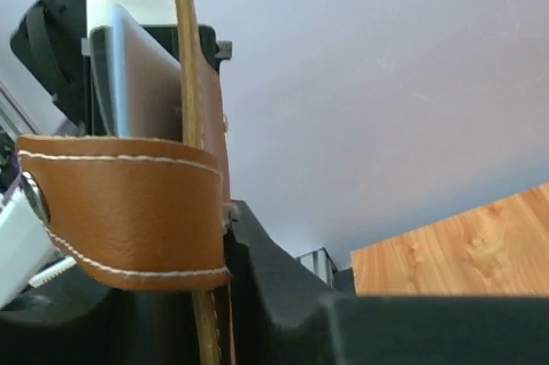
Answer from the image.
Operator: In this image, is the leather at pixel (131,189) less than 3.3 cm from the tips of the fingers? Yes or no?
Robot: no
